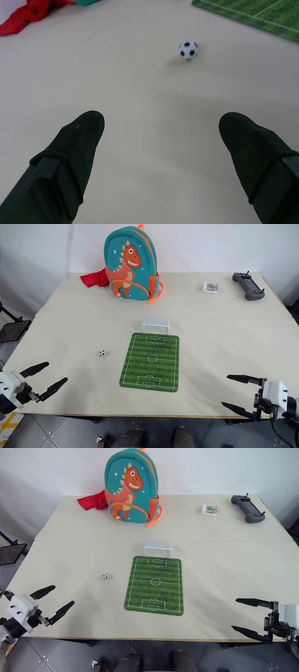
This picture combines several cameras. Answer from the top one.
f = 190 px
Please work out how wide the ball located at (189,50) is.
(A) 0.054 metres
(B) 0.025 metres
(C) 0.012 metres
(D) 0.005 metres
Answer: B
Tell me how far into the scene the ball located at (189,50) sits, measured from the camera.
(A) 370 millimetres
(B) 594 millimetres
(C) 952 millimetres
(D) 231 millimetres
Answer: D
